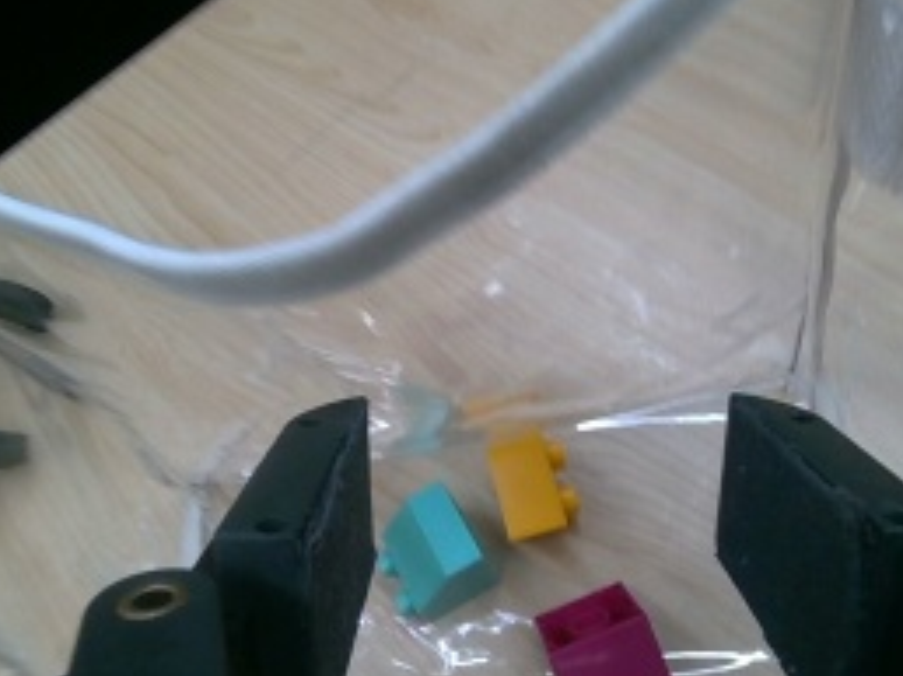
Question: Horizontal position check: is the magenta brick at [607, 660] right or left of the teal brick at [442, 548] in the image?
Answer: right

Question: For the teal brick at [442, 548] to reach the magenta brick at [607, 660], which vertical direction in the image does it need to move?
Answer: down

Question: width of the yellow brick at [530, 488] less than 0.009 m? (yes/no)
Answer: no

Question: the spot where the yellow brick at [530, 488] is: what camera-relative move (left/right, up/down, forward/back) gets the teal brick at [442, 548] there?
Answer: right: 0.028 m, up: 0.019 m and forward: 0.001 m

